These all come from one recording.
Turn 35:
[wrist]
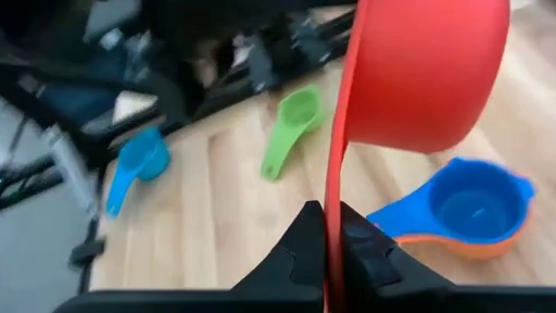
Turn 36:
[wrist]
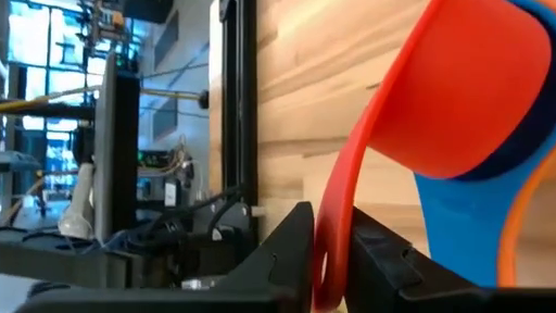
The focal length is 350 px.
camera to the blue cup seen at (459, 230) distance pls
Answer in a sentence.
Seen from the camera, the blue cup seen at (459, 230) lies at a depth of 14.2 cm.

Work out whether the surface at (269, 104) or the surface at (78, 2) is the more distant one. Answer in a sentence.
Of the surface at (269, 104) and the surface at (78, 2), the more remote from the camera is the surface at (78, 2).

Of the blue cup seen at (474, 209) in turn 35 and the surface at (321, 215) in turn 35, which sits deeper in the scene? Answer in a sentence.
Of the blue cup seen at (474, 209) in turn 35 and the surface at (321, 215) in turn 35, the more remote from the camera is the blue cup seen at (474, 209) in turn 35.

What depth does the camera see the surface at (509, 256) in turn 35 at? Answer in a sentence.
Relative to the camera, the surface at (509, 256) in turn 35 sits at a depth of 30.9 cm.

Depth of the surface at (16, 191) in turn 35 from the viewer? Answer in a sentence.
Looking through the camera, the surface at (16, 191) in turn 35 is about 66.2 cm away.

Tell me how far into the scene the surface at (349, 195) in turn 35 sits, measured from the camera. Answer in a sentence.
The surface at (349, 195) in turn 35 sits 40.6 cm from the camera.

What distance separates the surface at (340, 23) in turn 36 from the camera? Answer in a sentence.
The distance from the camera to the surface at (340, 23) in turn 36 is 31.2 cm.

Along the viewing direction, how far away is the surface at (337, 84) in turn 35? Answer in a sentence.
The surface at (337, 84) in turn 35 sits 50.9 cm from the camera.

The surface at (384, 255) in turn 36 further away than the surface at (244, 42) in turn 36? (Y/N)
N

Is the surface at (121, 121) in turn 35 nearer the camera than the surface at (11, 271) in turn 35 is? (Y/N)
Y

